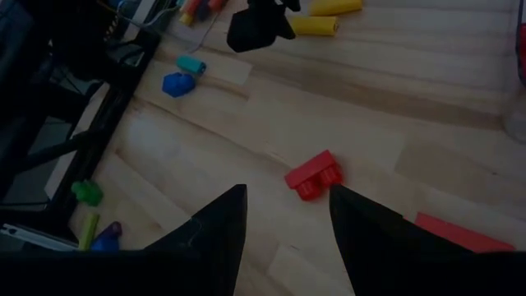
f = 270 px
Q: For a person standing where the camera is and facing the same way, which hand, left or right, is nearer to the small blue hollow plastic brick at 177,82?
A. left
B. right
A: A
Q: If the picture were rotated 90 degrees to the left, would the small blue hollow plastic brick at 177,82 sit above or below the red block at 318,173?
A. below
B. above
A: A
